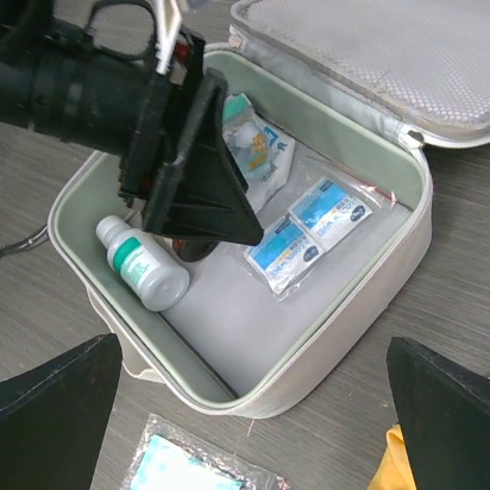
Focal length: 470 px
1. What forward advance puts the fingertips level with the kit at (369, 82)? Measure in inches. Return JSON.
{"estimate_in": 9.1}
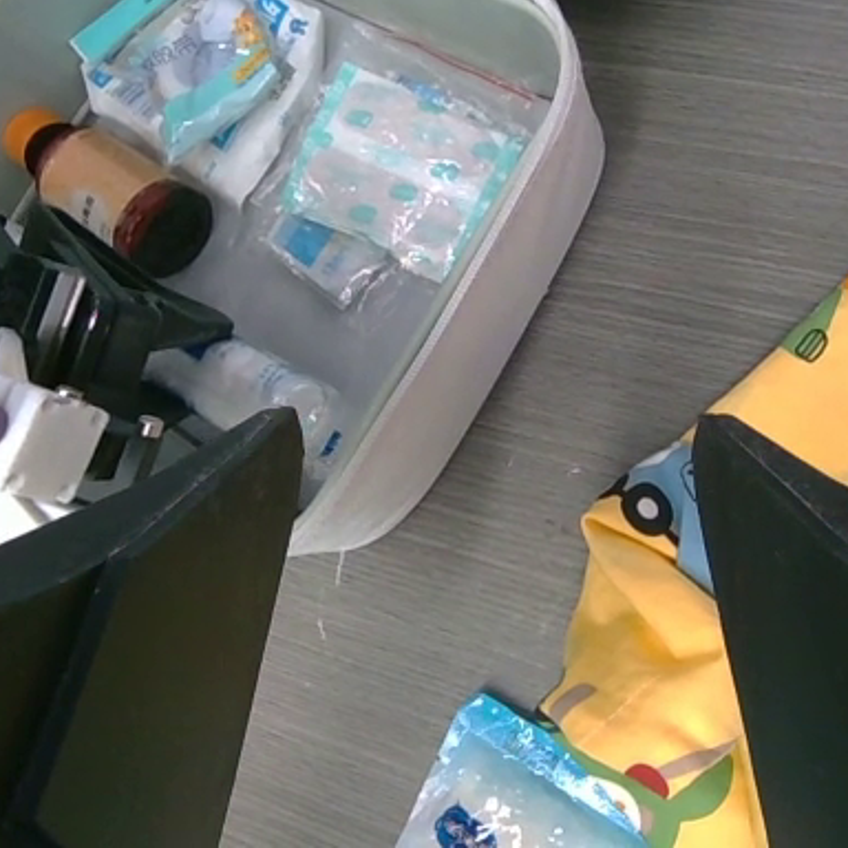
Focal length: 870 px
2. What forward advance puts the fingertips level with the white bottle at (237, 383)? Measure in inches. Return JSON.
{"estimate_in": 4.2}
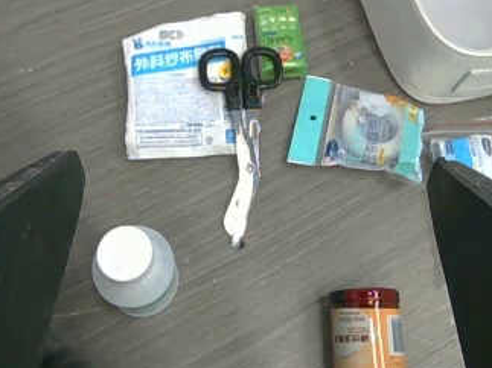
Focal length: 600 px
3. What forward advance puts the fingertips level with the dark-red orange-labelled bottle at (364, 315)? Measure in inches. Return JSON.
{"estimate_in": 1.8}
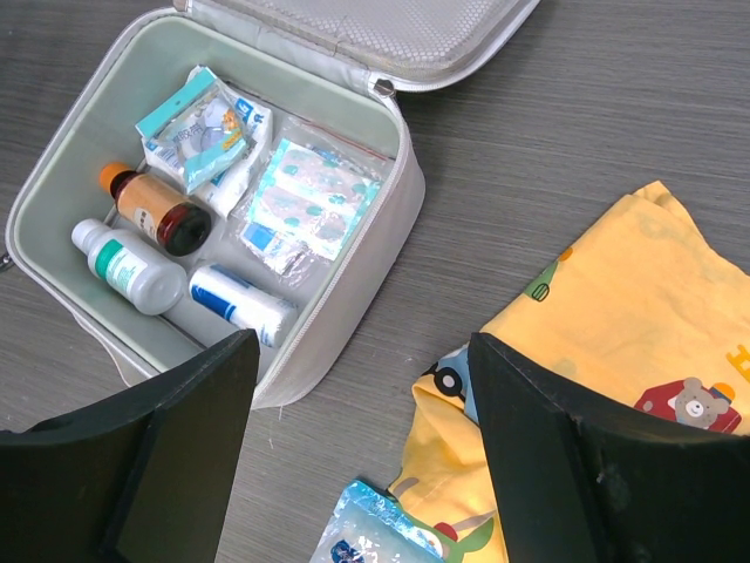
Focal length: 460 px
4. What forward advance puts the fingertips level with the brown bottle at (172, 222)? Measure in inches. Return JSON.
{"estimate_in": 7.0}
